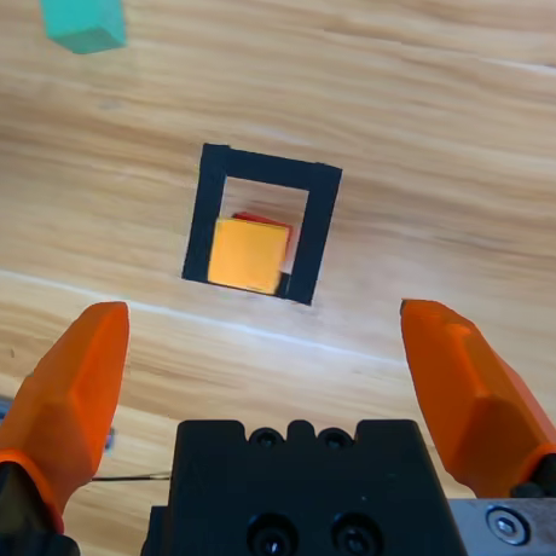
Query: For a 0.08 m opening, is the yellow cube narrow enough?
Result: yes
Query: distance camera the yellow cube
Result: As far as I can tell, the yellow cube is 0.28 m from the camera.
